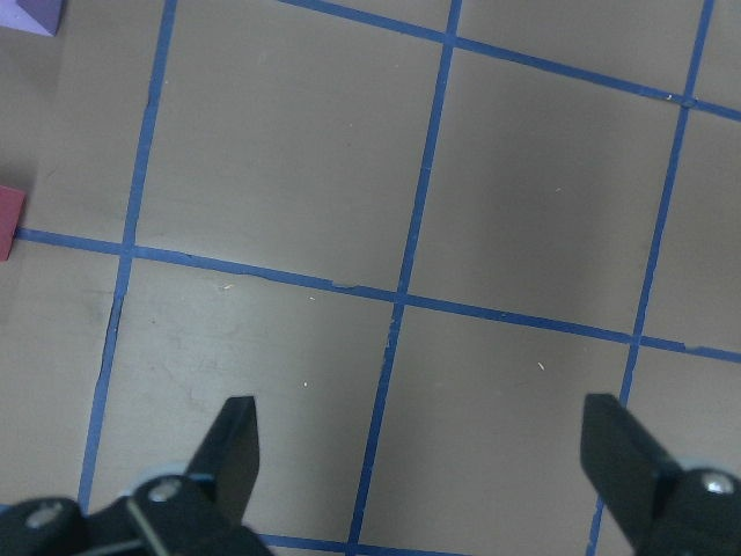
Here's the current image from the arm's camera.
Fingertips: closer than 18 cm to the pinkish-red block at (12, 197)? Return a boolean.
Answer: False
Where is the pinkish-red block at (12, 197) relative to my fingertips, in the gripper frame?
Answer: Left: 30.7 cm, then up: 4.4 cm, then forward: 27.3 cm
